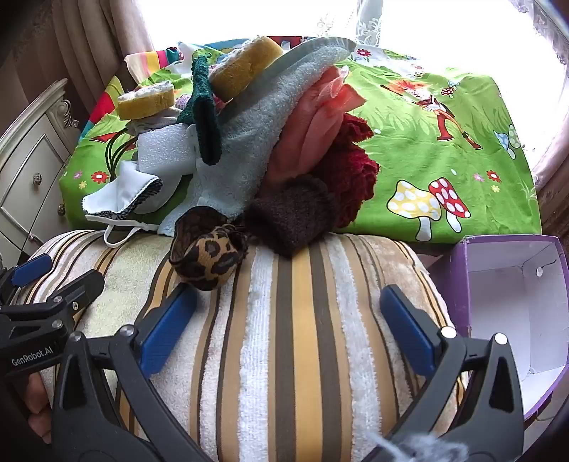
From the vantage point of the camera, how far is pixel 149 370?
0.051 metres

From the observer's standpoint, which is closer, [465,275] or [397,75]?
[465,275]

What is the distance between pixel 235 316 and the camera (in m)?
0.089

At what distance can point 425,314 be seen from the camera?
2.83 inches

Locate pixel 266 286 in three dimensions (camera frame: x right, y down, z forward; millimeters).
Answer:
(-10, 31, 101)

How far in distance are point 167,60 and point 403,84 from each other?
0.637m

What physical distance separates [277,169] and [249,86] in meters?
0.075

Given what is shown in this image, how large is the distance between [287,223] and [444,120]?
38.2 centimetres

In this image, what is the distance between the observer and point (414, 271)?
0.123 metres

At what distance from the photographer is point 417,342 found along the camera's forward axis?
0.064 metres

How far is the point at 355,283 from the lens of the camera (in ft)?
0.347

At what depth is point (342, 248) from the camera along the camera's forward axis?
0.132m

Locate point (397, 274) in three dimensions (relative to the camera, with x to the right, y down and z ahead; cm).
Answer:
(6.4, 3.2, 11.5)

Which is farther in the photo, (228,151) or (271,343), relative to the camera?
(228,151)

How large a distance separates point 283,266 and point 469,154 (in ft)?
1.156

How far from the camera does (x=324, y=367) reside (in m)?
0.069

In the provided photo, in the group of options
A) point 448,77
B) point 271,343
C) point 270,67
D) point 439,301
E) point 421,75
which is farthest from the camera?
point 421,75

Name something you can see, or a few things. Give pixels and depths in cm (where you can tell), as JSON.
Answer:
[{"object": "leopard-print ball", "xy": [208, 254], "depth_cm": 9.3}, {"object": "striped cushion", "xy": [285, 355], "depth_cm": 7.4}, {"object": "purple box", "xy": [516, 302]}]
